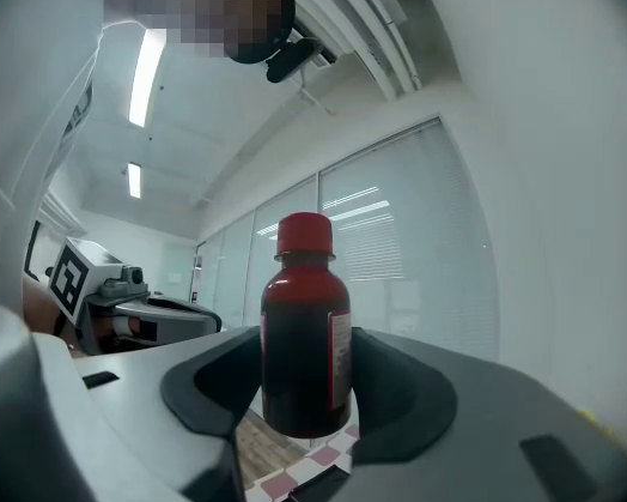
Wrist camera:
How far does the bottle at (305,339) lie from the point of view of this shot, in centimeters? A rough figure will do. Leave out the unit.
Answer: 8
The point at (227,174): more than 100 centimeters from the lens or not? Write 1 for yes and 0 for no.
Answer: 1
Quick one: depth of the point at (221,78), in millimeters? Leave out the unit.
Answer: 1162
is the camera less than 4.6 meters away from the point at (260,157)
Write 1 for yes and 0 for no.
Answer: 1
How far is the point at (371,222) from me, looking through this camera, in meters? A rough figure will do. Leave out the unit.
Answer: 1.09
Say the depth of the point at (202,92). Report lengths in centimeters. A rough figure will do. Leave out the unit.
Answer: 126
